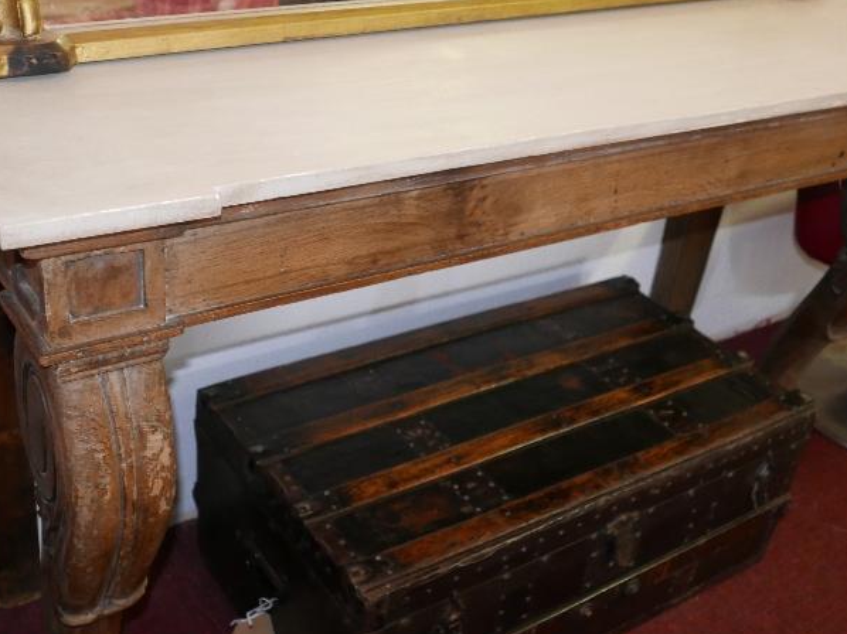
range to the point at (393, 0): 7 feet
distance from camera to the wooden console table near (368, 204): 6 feet
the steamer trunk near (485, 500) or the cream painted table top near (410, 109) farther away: the steamer trunk
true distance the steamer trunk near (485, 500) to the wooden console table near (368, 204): 2 feet
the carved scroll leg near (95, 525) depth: 6 feet
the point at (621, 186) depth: 7 feet
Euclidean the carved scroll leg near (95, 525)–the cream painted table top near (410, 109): 2 feet
